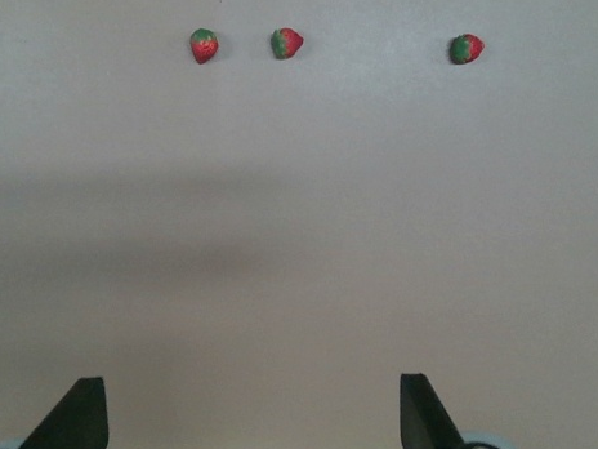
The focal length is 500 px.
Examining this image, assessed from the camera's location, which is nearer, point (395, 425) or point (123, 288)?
point (123, 288)

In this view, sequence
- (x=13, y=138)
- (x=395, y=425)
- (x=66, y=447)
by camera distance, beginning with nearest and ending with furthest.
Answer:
(x=66, y=447) < (x=13, y=138) < (x=395, y=425)

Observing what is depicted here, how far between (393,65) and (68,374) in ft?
1.901

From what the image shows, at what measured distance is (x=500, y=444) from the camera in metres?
0.694

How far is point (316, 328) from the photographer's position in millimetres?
653

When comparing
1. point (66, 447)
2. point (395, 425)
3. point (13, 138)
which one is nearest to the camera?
point (66, 447)

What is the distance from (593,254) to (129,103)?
0.600 meters

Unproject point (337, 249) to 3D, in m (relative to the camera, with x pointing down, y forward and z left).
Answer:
(0.031, 0.628, -0.047)

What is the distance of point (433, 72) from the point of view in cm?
57.7

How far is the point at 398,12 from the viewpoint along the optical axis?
56.1 cm

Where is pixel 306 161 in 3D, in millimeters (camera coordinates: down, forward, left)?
(-76, 602, -8)

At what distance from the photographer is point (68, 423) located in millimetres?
126

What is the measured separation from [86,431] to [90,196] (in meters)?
0.524

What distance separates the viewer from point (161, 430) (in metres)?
0.691

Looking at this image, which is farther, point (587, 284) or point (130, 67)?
point (587, 284)

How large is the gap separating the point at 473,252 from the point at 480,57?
0.235m

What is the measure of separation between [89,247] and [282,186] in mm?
258

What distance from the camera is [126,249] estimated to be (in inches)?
24.74

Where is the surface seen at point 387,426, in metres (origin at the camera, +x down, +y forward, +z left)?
(0.272, 0.687, -0.119)

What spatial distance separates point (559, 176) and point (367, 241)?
24.4cm

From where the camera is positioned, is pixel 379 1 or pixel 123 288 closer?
pixel 379 1

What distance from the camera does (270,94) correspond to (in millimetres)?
584

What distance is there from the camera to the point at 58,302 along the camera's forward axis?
25.42 inches
